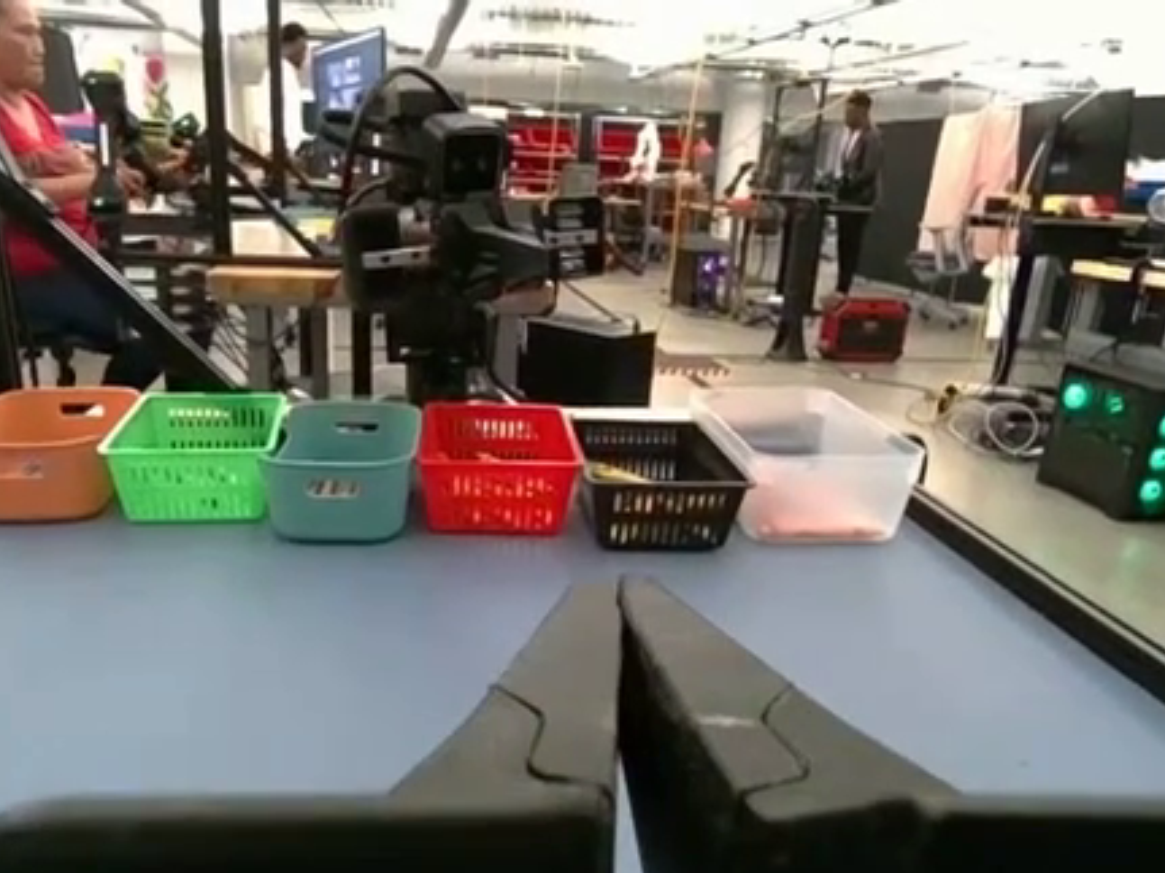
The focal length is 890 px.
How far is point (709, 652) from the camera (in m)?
0.083
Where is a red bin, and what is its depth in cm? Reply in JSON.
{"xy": [496, 466], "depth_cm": 58.6}
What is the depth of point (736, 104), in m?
4.750
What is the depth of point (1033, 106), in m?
3.679
